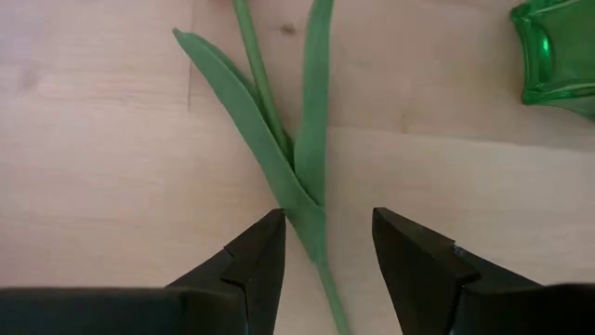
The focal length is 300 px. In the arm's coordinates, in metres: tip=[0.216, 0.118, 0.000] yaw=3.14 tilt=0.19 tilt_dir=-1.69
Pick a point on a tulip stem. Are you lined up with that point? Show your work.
Tulip stem: pixel (316, 228)
Going straight down, the gripper lands at: (325, 215)
Error right in the image ≈ -0.003 m
Error up in the image ≈ -0.006 m
Image right, in the arm's axes = (cos(yaw), sin(yaw)) = (cos(3.14), sin(3.14)) = (-1.000, 0.002)
Image up, in the arm's axes = (-sin(yaw), cos(yaw)) = (-0.002, -1.000)
Move = error right × image right + error up × image up = -0.003 × (-1.000, 0.002) + (-0.006) × (-0.002, -1.000) = (0.003, 0.006) m
Target = tip + move = (0.216, 0.118) + (0.003, 0.006) = (0.219, 0.124) m
Length of the move = √(0.003² + 0.006²) = 0.007 m
Lined up (within 0.02 m)? 0.007 < 0.02, so yes
